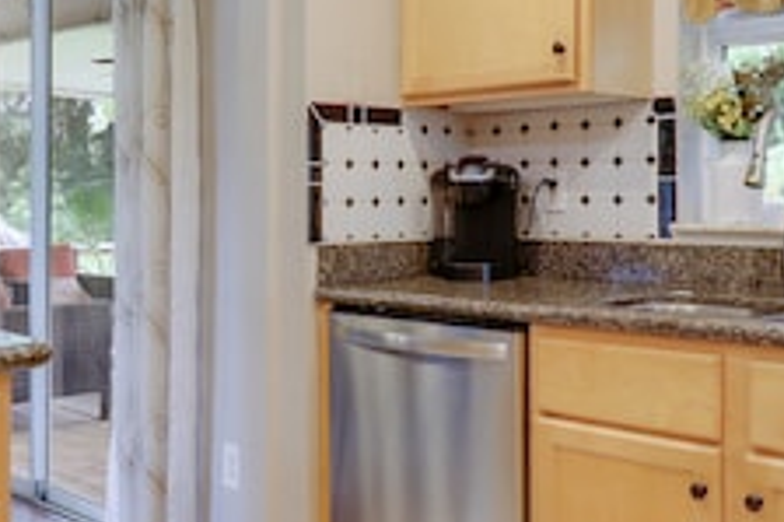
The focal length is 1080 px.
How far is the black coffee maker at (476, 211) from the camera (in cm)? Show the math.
Opposite edges: (476, 156), (476, 279)
Physical size ~ 34.0 cm
Size in pixels = 279 - 156 = 123 px
Depth = focal length * physical size / size in pixels = 1080 * 34.0 / 123 = 298.5 cm
